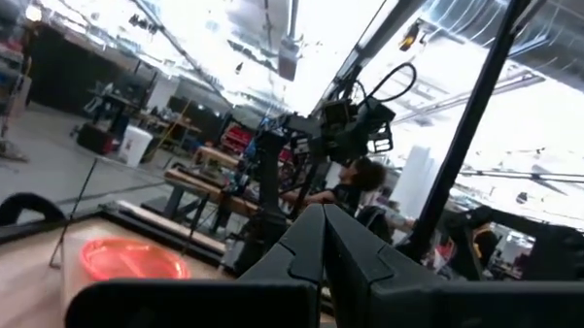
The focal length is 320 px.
Q1. How far off is the spot at (x=39, y=225) from whoever took this picture? A rough figure will do.
A1. around 0.6 meters

Q2. Between the spot at (x=555, y=18) and the spot at (x=262, y=192), what's closest to the camera?
A2. the spot at (x=262, y=192)

Q3. Could you estimate how far the spot at (x=485, y=11) is from the camera? A rough figure will do.
A3. around 2.1 meters

Q4. camera to the spot at (x=145, y=163) distance pls
A rough figure will do.
A4. around 5.1 meters

Q5. Is the spot at (x=316, y=62) nearer the camera than the spot at (x=339, y=119), or is it the reverse?
A5. the spot at (x=339, y=119)

Q6. Now find how far the spot at (x=485, y=11) is from the spot at (x=316, y=62). A rough figure will do.
A6. around 2.6 meters

